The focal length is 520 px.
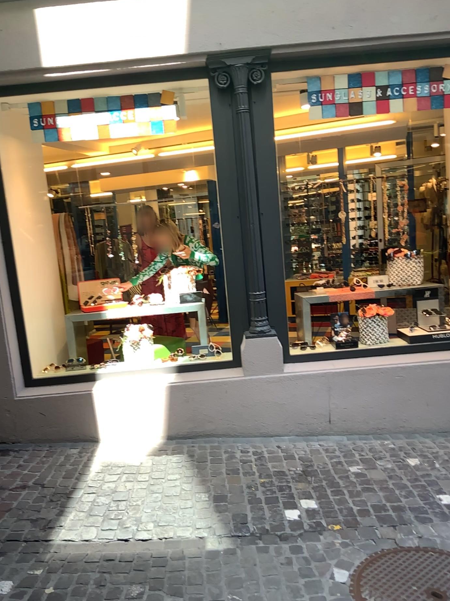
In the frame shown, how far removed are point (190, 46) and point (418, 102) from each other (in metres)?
1.70

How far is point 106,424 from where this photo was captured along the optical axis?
3947 mm

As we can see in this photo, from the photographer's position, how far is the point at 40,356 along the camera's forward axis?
14.6ft

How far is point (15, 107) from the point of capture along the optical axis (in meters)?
3.99

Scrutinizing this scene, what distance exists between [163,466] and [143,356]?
0.90 metres

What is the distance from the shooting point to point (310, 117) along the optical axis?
3.86 meters

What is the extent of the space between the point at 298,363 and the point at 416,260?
154cm

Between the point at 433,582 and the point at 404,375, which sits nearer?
the point at 433,582

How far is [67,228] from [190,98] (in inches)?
69.6

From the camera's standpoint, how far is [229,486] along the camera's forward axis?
3288mm

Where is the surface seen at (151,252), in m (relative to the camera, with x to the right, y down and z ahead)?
(-0.67, -0.43, 4.76)

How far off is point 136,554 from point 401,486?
1.65 metres

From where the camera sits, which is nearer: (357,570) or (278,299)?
(357,570)

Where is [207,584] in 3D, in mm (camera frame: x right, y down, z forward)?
(-80, 1292, 2380)

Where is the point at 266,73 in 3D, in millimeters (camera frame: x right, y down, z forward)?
(292, -1599, 3685)

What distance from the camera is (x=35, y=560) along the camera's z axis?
2.62 metres

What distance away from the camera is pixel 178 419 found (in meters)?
3.99

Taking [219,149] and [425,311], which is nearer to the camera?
[219,149]

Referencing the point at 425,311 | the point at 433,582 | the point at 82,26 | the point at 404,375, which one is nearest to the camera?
the point at 433,582

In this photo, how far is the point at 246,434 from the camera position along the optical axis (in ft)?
13.2

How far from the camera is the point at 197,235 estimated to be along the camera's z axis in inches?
184

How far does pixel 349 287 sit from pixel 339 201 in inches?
29.4

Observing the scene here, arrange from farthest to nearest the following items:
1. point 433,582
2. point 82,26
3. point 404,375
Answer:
point 404,375 > point 82,26 > point 433,582
